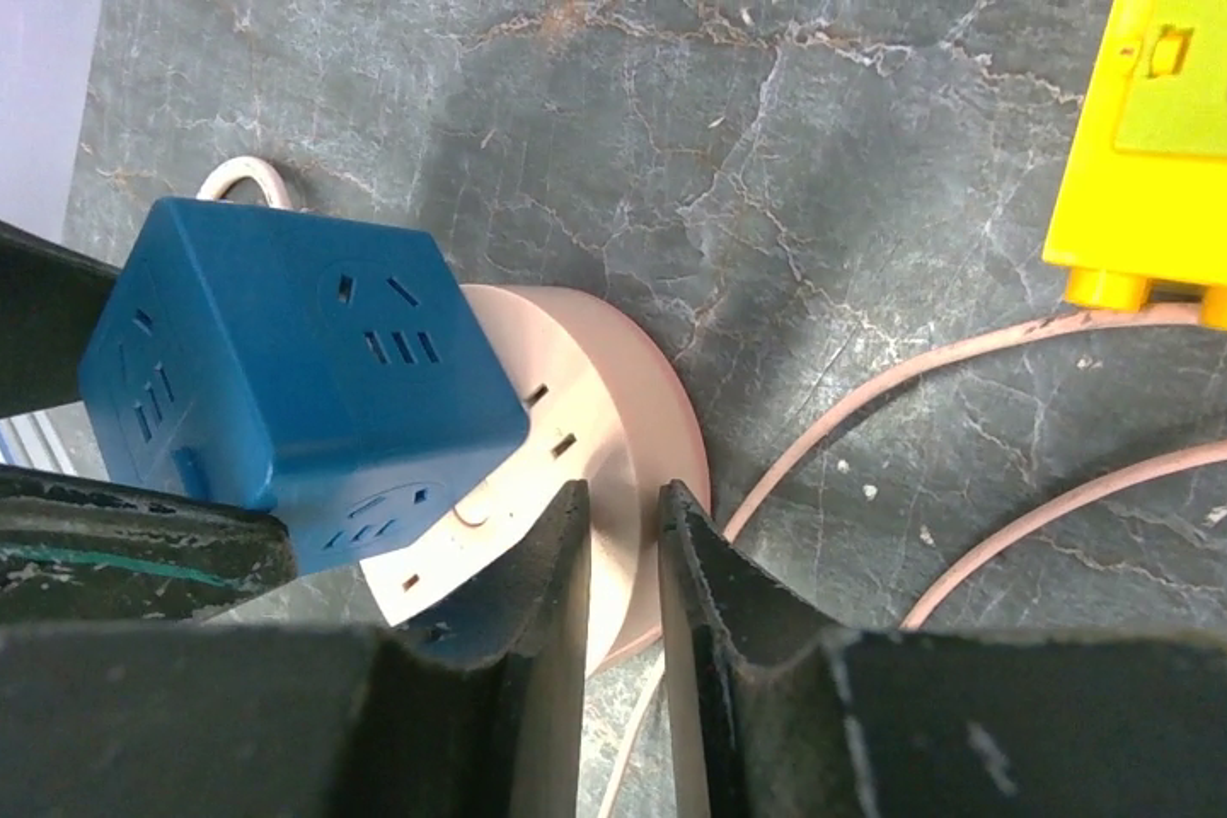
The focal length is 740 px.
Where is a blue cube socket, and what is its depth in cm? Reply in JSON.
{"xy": [297, 387], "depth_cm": 12.5}
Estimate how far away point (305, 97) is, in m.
0.248
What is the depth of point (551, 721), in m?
0.072
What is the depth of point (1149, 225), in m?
0.093
